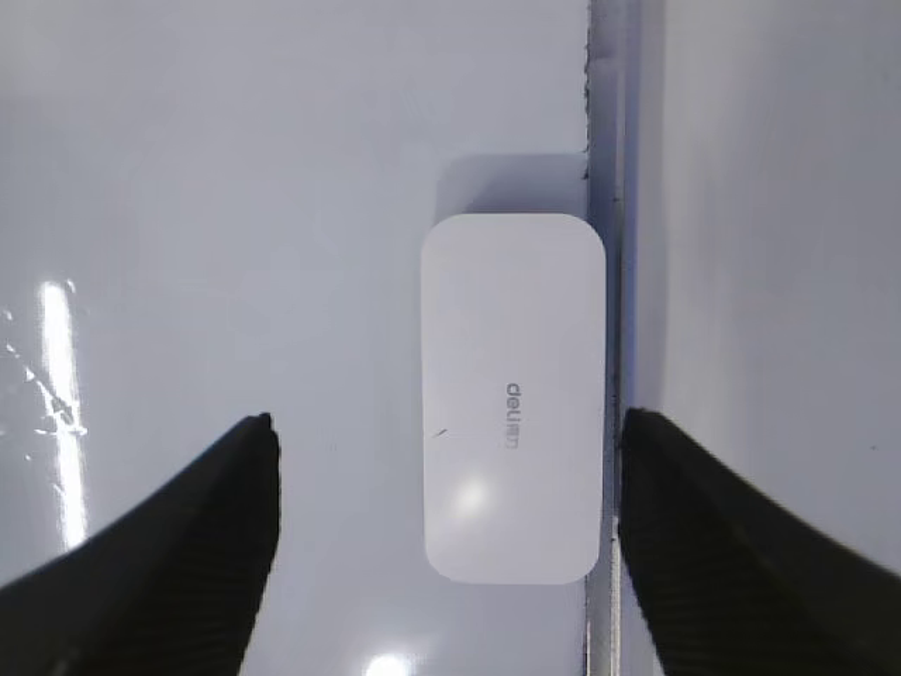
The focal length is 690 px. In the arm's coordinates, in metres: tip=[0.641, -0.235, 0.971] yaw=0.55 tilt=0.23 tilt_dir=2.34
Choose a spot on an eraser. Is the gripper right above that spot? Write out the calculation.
Eraser: pixel (515, 396)
Spot straight below the gripper: (457, 322)
Offset right in the image ≈ 0.019 m
Offset up in the image ≈ -0.025 m
Image right, in the arm's axes = (cos(yaw), sin(yaw)) = (cos(0.55), sin(0.55)) = (0.853, 0.523)
Image up, in the arm's axes = (-sin(yaw), cos(yaw)) = (-0.523, 0.853)
Move = offset right * image right + offset up * image up = 0.019 * (0.853, 0.523) + (-0.025) * (-0.523, 0.853) = (0.029, -0.011) m
New position = tip + move = (0.641, -0.235) + (0.029, -0.011) = (0.670, -0.246) m
Length of the move = sqrt(0.029^2 + (-0.011)^2) = 0.031 m
Lined up (within 0.02 m)? 0.031 >= 0.02, so no
